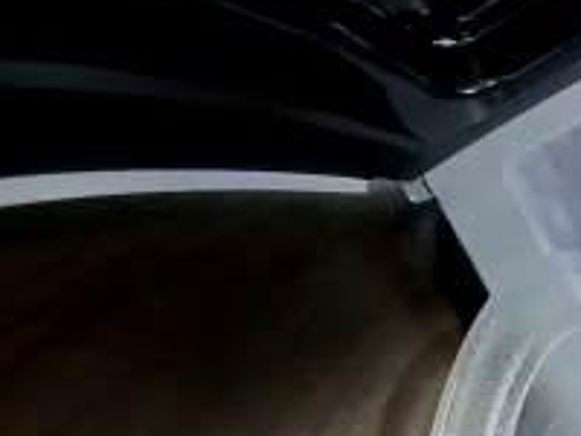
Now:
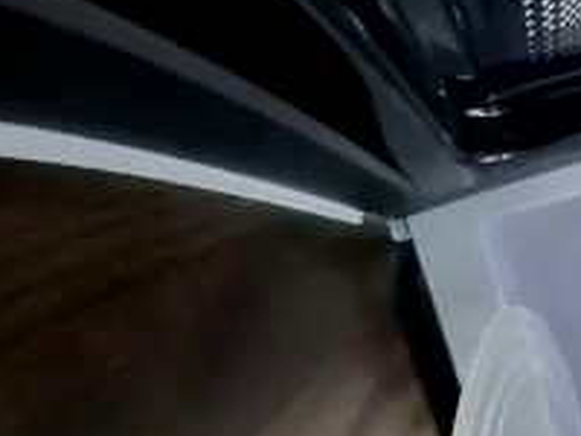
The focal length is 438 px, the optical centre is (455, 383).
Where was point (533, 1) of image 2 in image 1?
out of view
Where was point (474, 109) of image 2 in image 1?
[443, 38]
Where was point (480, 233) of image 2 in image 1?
[508, 176]
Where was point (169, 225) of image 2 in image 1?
[149, 236]
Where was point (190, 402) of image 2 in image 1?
[196, 407]
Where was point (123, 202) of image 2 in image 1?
[95, 225]
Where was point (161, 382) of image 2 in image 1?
[161, 392]
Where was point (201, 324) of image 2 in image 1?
[200, 326]
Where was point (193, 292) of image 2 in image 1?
[186, 296]
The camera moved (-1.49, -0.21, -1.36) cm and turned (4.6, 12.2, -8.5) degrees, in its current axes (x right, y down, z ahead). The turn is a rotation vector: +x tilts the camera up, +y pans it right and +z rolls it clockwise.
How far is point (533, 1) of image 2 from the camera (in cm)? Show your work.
In image 1: out of view, so can't triangulate
Depth ≈ 6.9 cm
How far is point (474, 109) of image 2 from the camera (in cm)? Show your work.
In image 1: (443, 38)
Lens distortion: too large to triangulate
Depth ≈ 10.9 cm
